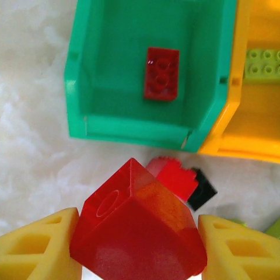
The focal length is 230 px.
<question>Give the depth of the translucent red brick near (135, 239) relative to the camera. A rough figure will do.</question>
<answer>0.07 m</answer>
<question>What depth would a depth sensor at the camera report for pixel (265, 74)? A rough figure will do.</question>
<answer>0.24 m</answer>
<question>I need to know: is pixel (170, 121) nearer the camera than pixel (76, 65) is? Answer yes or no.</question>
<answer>no</answer>
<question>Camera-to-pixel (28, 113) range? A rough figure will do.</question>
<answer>0.23 m</answer>
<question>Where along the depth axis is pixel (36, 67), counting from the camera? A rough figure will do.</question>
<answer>0.23 m</answer>
